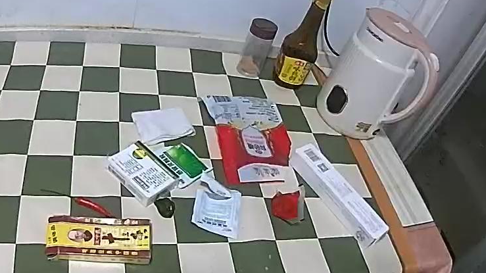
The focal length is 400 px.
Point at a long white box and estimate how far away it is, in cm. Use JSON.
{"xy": [340, 194], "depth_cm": 55.1}
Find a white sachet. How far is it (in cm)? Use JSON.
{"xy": [217, 210], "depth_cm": 49.1}
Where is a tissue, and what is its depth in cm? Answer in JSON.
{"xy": [163, 123], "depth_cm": 54.8}
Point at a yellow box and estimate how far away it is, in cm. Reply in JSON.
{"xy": [98, 240], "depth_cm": 42.2}
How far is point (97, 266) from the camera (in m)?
0.406
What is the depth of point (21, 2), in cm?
65.4
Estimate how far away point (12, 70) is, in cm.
53.4
